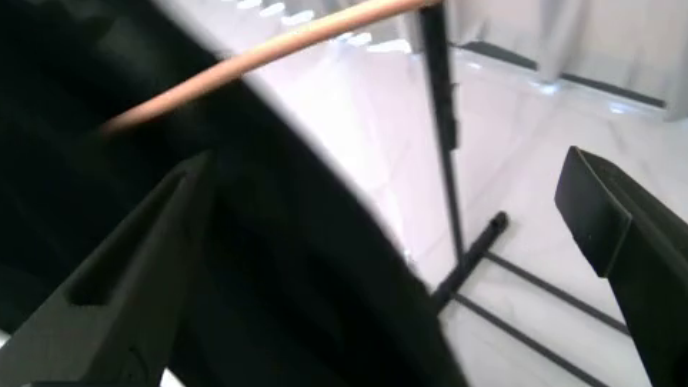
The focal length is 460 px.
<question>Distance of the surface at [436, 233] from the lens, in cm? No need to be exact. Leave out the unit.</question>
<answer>132</answer>
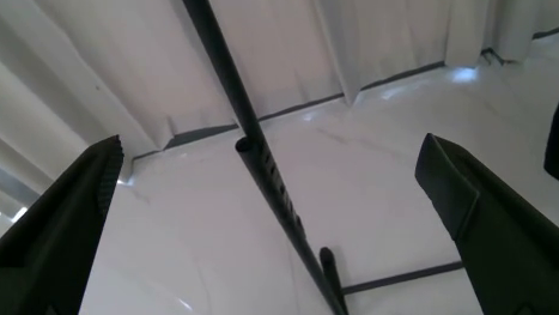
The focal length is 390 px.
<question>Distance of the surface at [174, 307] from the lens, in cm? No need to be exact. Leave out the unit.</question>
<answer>119</answer>
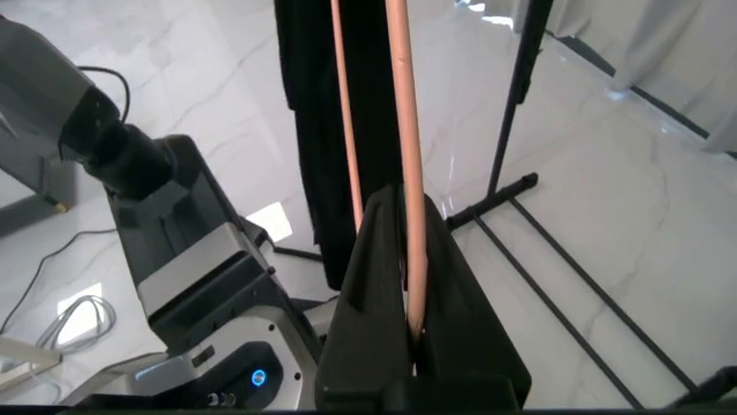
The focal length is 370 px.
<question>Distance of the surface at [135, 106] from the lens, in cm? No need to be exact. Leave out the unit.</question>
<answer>183</answer>
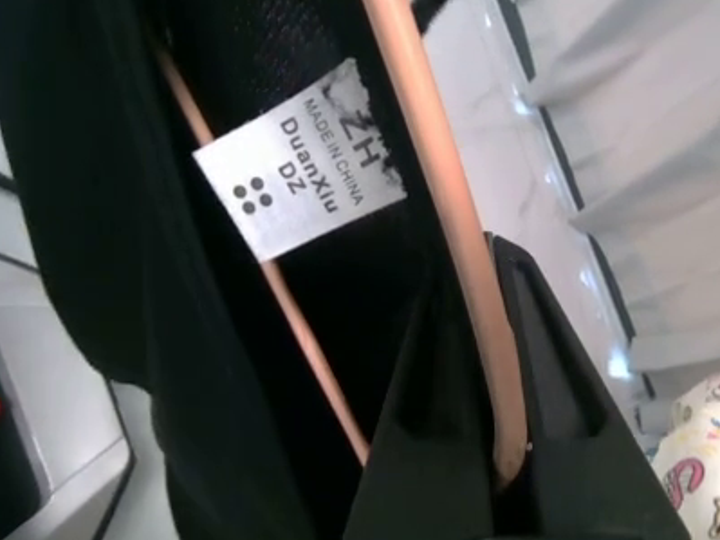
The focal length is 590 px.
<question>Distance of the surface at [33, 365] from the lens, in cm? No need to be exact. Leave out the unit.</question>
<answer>76</answer>
